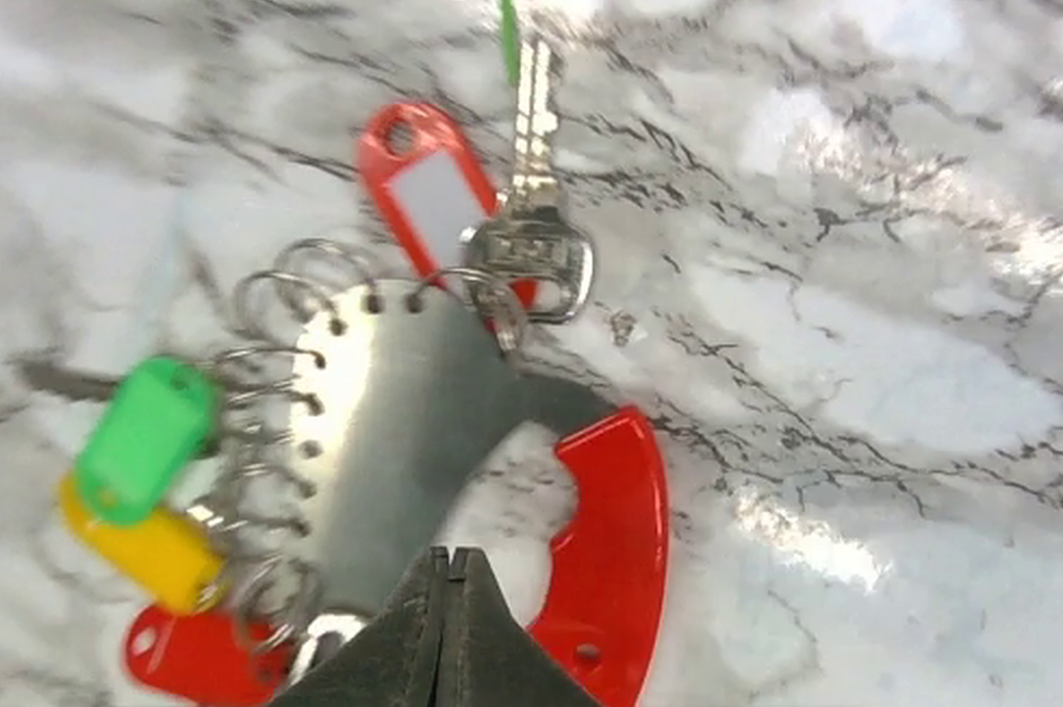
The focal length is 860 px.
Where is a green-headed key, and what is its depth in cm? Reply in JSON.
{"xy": [157, 423], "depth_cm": 19.5}
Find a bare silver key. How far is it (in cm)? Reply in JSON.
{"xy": [528, 239], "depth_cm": 17.1}
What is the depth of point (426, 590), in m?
0.120
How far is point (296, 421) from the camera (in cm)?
19.5
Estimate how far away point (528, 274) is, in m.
0.173
